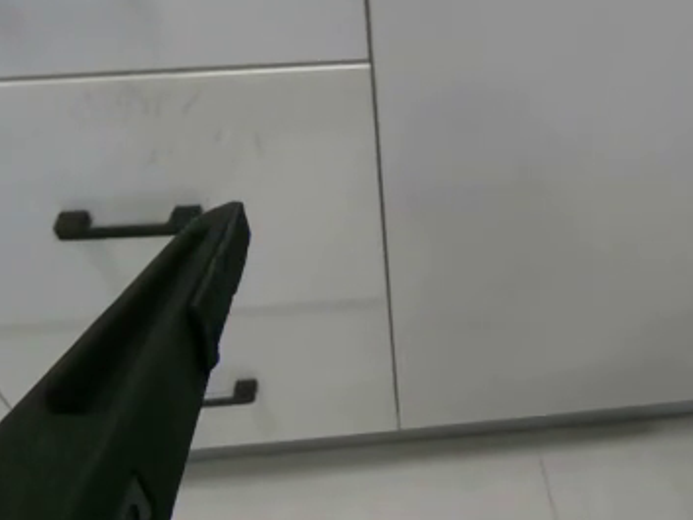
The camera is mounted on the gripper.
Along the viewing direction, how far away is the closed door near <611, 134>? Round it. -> 19 inches
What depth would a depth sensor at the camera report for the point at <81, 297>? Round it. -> 23 inches
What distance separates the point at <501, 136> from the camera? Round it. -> 19 inches
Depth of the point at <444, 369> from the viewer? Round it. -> 26 inches
